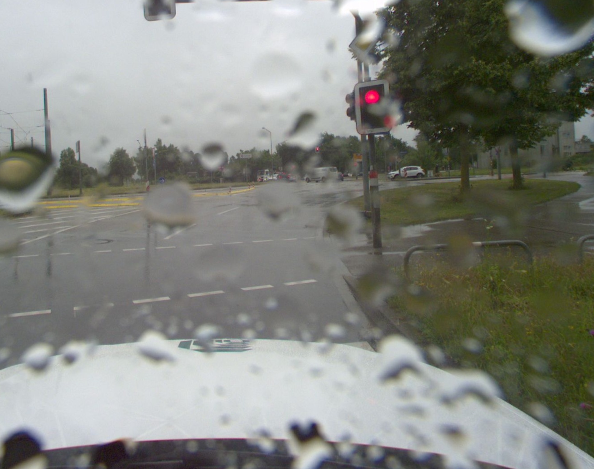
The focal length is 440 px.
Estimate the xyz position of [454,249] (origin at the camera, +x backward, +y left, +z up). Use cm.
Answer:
(-588, -181, -13)

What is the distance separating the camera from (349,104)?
887 centimetres

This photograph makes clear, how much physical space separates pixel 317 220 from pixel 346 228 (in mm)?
2646

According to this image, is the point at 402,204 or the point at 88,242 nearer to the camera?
the point at 88,242

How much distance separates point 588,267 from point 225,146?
41.2 meters

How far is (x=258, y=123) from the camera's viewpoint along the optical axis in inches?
1751

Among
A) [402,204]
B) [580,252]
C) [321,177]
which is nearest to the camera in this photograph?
[580,252]

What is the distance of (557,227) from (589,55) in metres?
19.4

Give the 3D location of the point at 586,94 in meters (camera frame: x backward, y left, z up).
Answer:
(-24.79, -14.18, 7.23)

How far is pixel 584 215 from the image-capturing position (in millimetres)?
12690

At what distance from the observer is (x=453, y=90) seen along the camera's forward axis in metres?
15.9

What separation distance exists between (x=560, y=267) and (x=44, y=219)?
573 inches

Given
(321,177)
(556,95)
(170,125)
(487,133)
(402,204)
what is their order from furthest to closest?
(321,177)
(170,125)
(487,133)
(556,95)
(402,204)

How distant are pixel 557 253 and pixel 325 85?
4.68 m

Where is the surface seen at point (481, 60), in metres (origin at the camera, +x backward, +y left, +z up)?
(-14.32, -5.52, 5.38)

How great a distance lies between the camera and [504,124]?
2182 cm

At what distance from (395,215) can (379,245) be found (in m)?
5.28

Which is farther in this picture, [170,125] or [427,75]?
[170,125]

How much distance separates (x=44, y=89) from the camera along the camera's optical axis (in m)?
30.3

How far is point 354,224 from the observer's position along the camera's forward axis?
1193 cm

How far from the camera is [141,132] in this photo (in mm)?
19350

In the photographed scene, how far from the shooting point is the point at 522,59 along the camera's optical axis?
16056 mm

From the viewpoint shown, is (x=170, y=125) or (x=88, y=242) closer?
(x=88, y=242)
